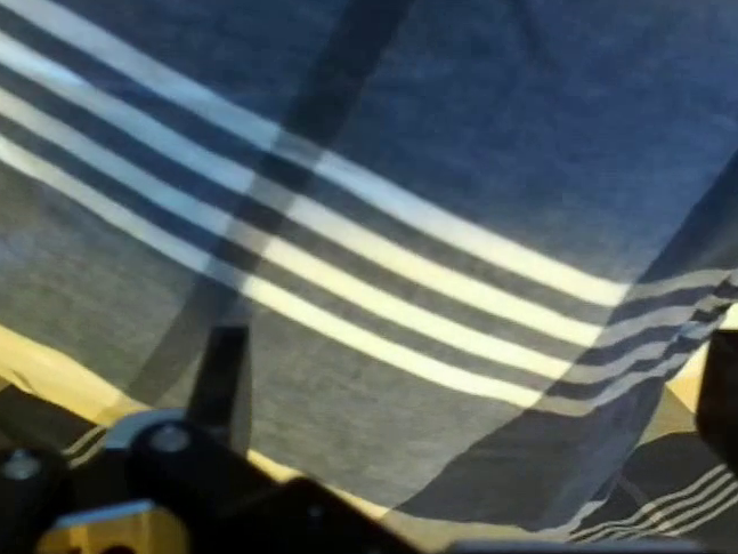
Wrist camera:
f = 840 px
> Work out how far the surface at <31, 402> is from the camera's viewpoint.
54.5 cm
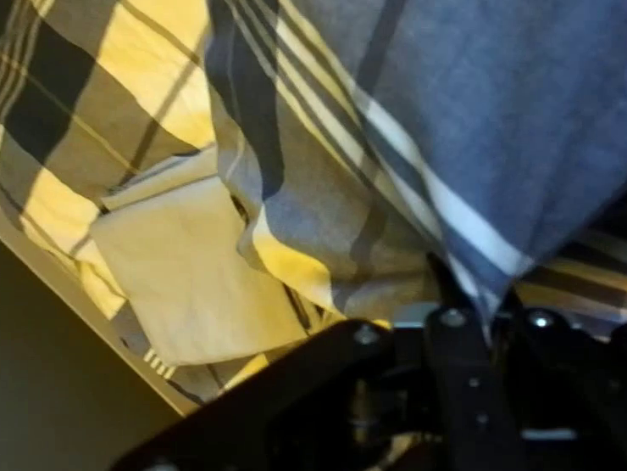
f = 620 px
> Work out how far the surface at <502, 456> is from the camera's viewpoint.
8.1 cm
